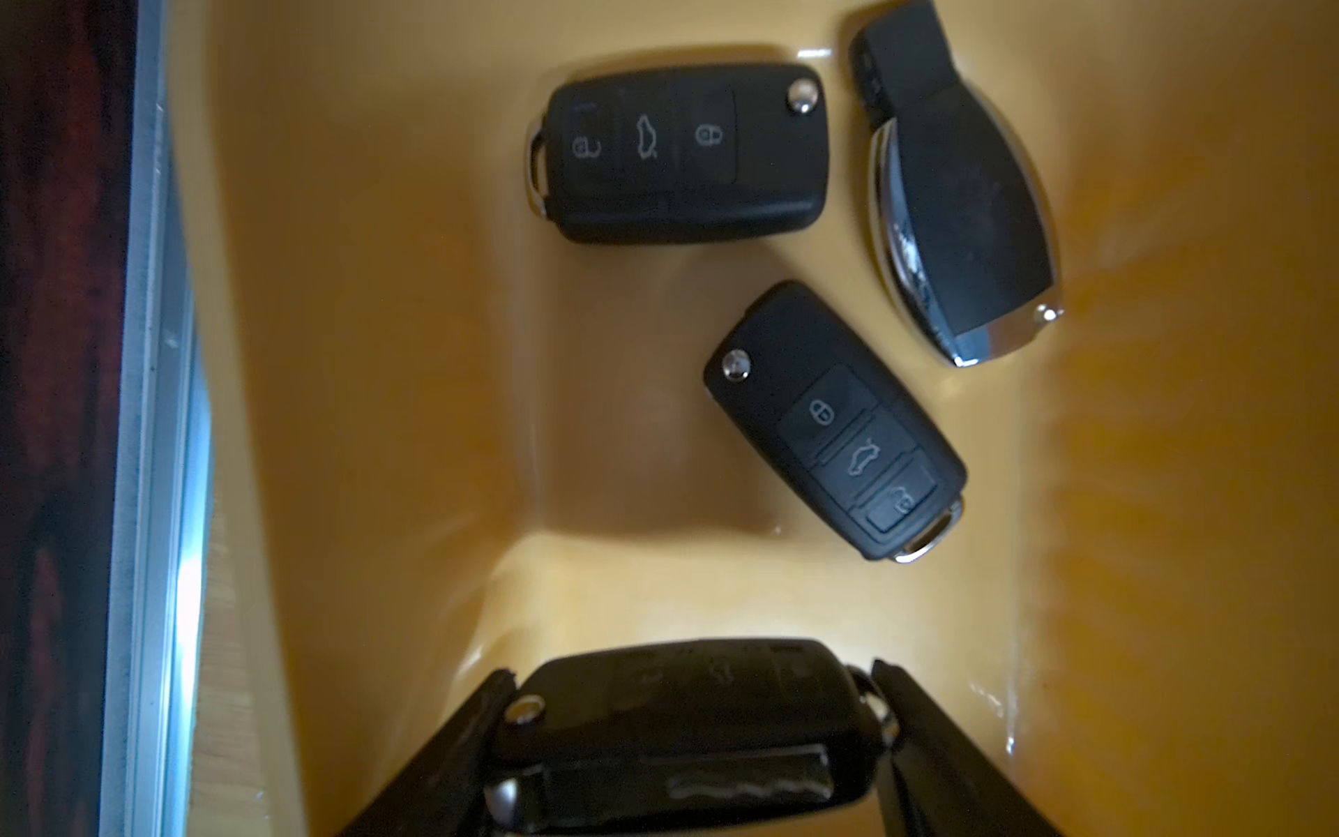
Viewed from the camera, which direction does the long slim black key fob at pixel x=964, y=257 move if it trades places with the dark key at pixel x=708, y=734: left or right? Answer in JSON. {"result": "left"}
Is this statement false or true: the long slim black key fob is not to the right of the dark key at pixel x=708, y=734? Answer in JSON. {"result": "false"}
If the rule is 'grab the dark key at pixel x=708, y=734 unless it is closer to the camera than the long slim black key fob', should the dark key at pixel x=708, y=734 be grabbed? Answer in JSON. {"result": "no"}
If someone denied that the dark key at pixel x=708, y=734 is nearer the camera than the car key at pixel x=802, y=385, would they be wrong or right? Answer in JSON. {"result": "wrong"}
